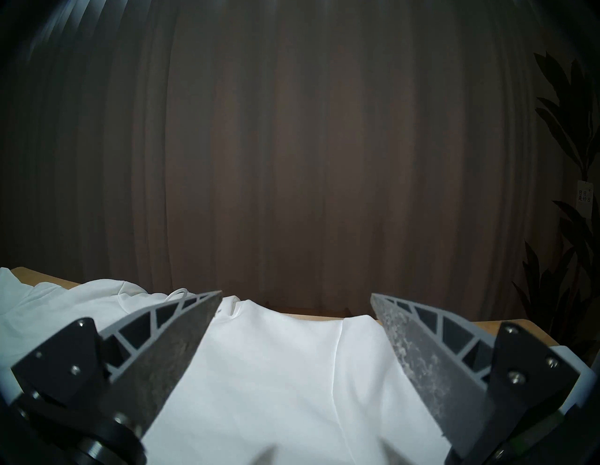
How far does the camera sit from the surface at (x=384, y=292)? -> Close to 94.3 cm.
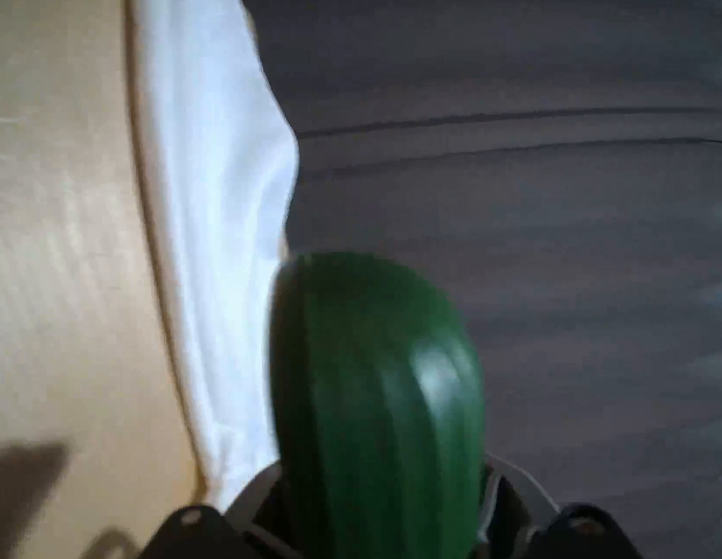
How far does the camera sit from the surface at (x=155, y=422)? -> Close to 18.5 cm.
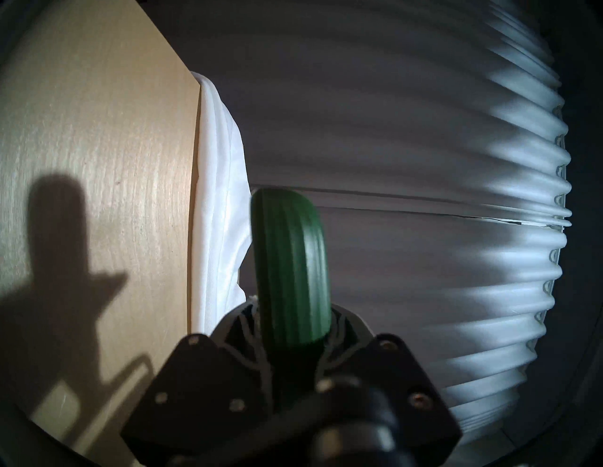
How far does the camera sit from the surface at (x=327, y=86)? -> Close to 94.5 cm.
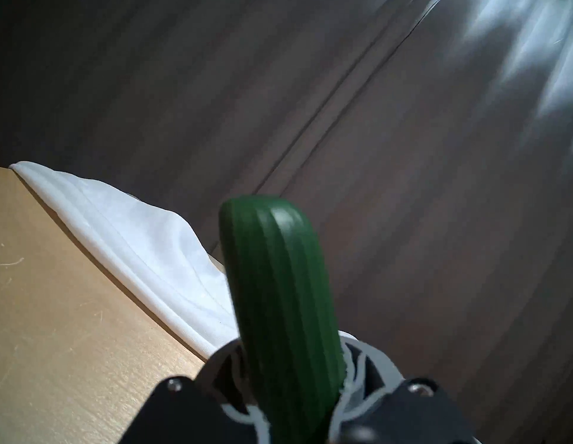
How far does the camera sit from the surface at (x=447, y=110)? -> Close to 106.6 cm.
